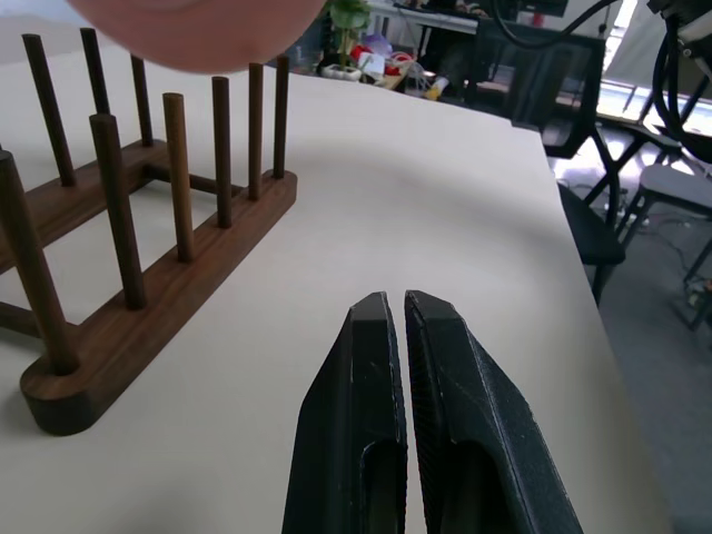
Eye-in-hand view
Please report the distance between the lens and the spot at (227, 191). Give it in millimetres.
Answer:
~231 mm
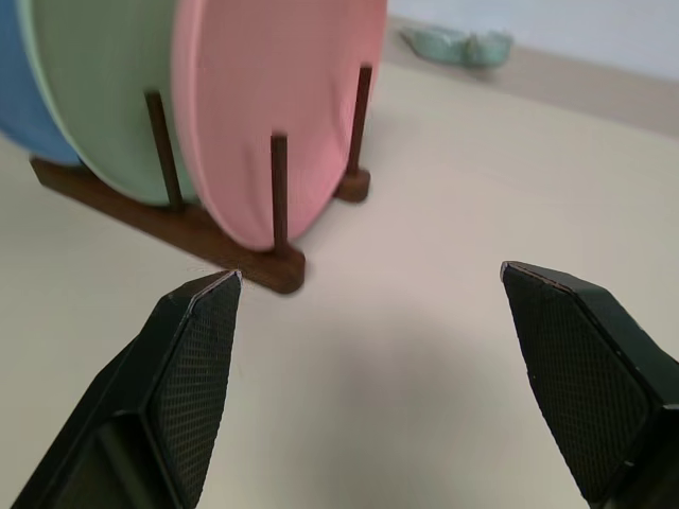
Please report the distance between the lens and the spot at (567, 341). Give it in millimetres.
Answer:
~75 mm
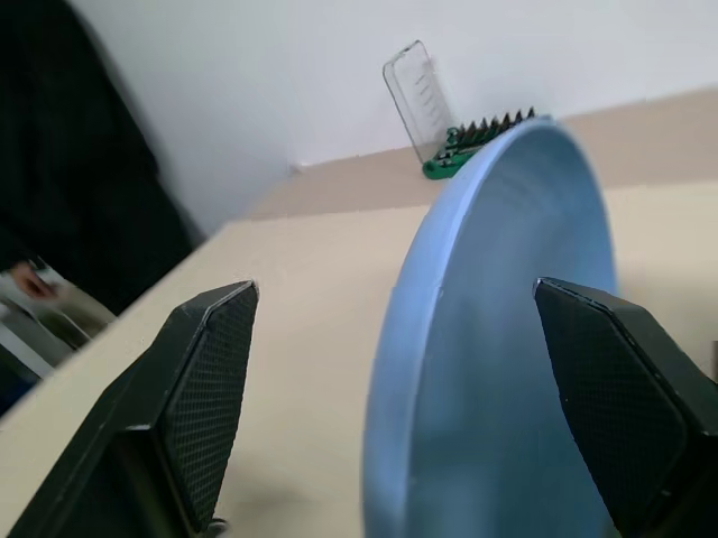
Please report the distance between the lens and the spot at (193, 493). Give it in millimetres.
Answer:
~64 mm
